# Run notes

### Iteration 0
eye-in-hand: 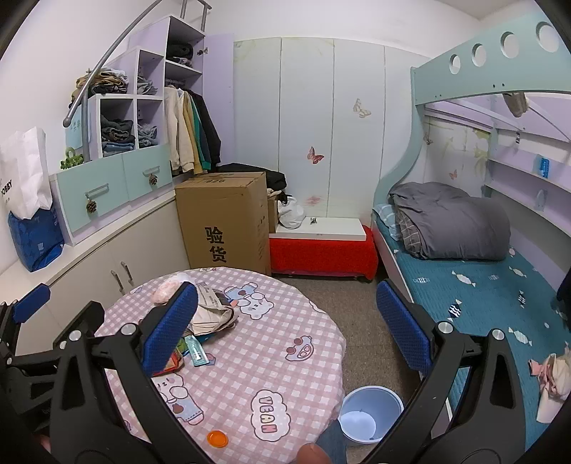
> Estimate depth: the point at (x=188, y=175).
Looks like 133cm.

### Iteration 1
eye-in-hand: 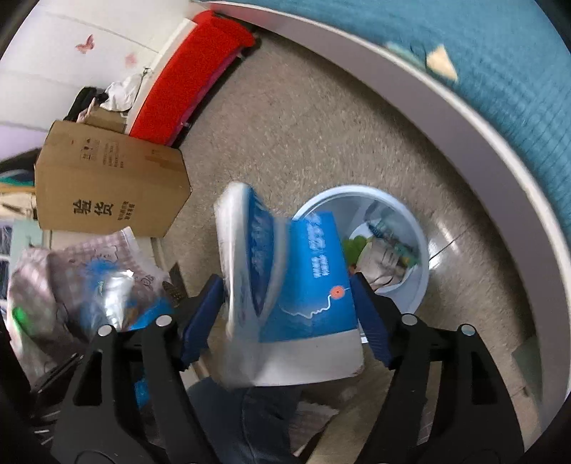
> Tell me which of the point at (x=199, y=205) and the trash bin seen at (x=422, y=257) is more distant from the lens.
The point at (x=199, y=205) is the farther one.
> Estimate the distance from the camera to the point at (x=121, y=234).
About 47cm from the camera.
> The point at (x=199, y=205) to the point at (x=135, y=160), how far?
That's roughly 40cm.
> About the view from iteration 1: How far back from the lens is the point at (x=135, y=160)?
84cm or so.
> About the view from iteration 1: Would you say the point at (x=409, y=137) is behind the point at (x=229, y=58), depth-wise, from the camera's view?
no
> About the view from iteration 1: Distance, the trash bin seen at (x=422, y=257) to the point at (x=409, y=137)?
I'd say 40cm.
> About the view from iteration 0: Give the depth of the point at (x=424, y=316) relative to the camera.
The depth is 7cm.
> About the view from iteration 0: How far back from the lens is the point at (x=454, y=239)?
Roughly 98cm from the viewpoint.
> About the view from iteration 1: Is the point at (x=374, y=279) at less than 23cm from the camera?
no
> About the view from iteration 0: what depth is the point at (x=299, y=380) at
The camera is 30cm from the point at (x=299, y=380).
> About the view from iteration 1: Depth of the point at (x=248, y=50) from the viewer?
About 92cm from the camera.
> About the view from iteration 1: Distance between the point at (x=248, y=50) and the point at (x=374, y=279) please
It's about 122cm.
